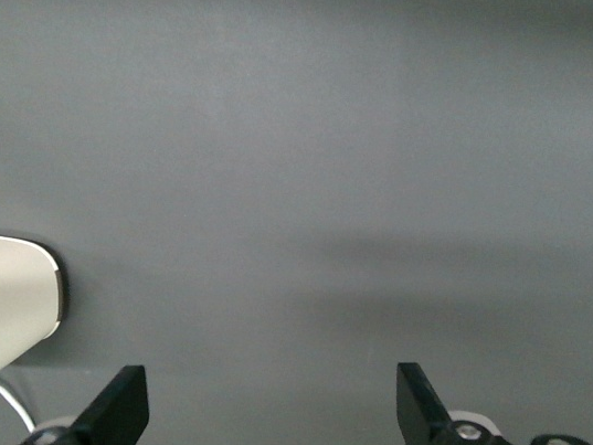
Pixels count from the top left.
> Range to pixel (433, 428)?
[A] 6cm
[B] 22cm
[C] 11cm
C
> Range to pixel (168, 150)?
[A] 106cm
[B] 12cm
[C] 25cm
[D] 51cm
D
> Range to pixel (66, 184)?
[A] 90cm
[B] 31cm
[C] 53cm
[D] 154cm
C
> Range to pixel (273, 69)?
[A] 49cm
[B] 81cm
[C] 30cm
A
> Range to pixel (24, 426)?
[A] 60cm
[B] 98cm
A
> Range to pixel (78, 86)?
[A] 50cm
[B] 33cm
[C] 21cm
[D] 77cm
A
